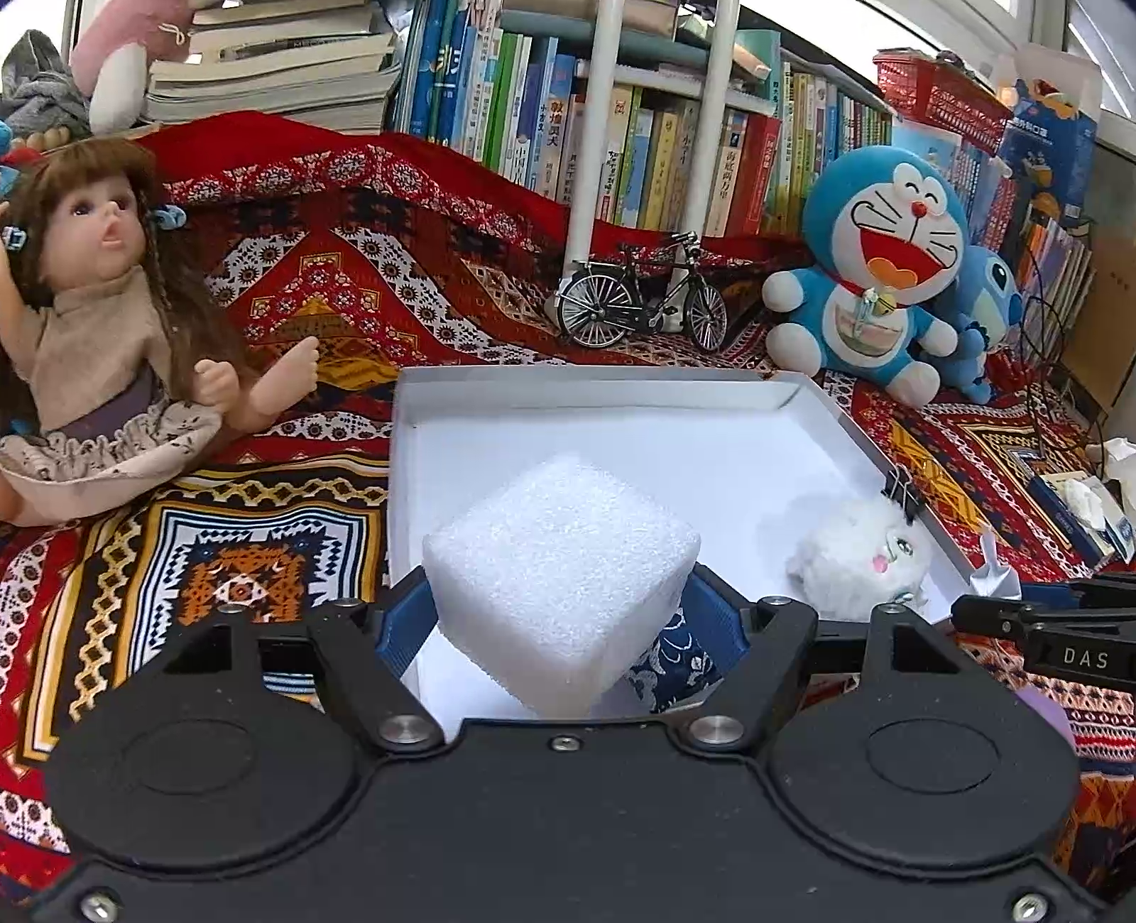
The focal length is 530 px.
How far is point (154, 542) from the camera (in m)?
0.203
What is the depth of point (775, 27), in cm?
39.4
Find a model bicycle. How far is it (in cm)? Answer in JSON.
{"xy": [601, 306], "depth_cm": 42.7}
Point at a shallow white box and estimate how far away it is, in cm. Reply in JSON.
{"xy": [747, 459], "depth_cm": 33.3}
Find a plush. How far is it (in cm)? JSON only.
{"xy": [881, 222], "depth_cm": 36.6}
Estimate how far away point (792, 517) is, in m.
0.294
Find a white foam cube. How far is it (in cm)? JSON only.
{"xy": [566, 571], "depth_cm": 12.1}
